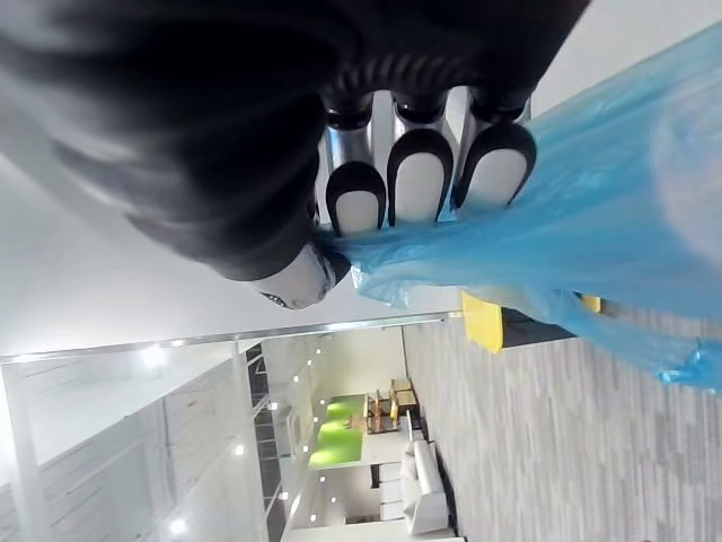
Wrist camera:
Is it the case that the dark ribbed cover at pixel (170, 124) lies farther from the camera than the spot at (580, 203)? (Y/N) N.
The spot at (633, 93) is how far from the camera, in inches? Somewhere near 3.7 inches.
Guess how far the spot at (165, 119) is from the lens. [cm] 4.8 centimetres, roughly.
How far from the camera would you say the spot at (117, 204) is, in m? Roughly 0.060 metres.
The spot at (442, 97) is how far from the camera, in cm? Its depth is about 7.9 centimetres.
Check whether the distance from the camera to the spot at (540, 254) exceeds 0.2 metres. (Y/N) N.
